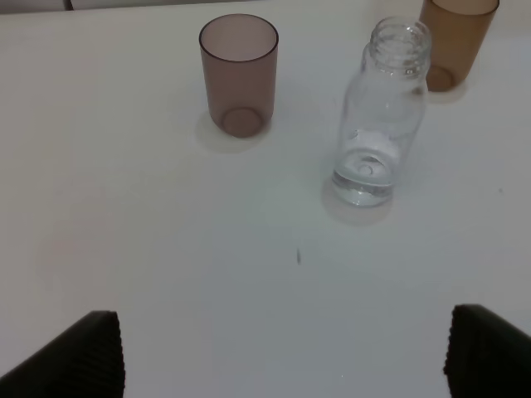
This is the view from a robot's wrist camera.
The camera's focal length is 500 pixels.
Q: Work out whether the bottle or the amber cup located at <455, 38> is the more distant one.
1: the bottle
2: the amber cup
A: 2
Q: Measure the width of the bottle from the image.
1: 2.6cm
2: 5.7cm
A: 2
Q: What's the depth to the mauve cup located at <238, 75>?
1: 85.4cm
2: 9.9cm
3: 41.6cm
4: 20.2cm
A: 3
